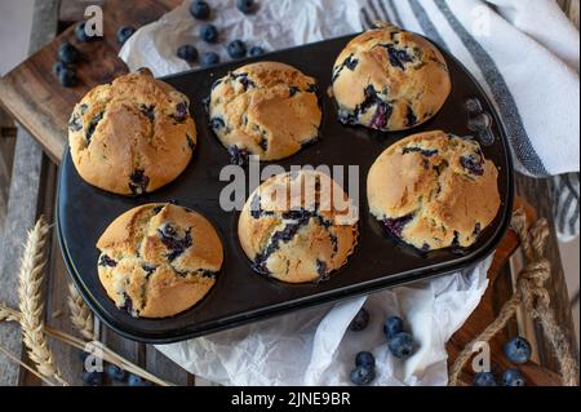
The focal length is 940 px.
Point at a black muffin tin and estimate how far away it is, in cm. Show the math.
Pixel: (204, 195)
Endpoints: (69, 265), (506, 149)
Span in pixels = √((506 − 69)² + (265 − 149)²) = 452 px
Actual span ≈ 26.9 cm
Depth = focal length × actual span / span in pixels = 940 × 26.9 / 452 = 55.9 cm
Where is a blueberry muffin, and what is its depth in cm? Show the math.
Pixel: (434, 190)
Endpoints: (367, 182), (499, 198)
Span in pixels = √((499 − 367)² + (198 − 182)²) = 133 px
Actual span ≈ 7.8 cm
Depth = focal length × actual span / span in pixels = 940 × 7.8 / 133 = 55.1 cm
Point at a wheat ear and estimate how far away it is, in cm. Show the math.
Pixel: (35, 301)
Endpoints: (39, 218), (41, 373)
Span in pixels = √((41 − 39)² + (373 − 218)²) = 155 px
Actual span ≈ 9.1 cm
Depth = focal length × actual span / span in pixels = 940 × 9.1 / 155 = 55.2 cm
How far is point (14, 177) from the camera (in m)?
0.639
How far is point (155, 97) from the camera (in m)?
0.566
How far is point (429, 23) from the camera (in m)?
0.648
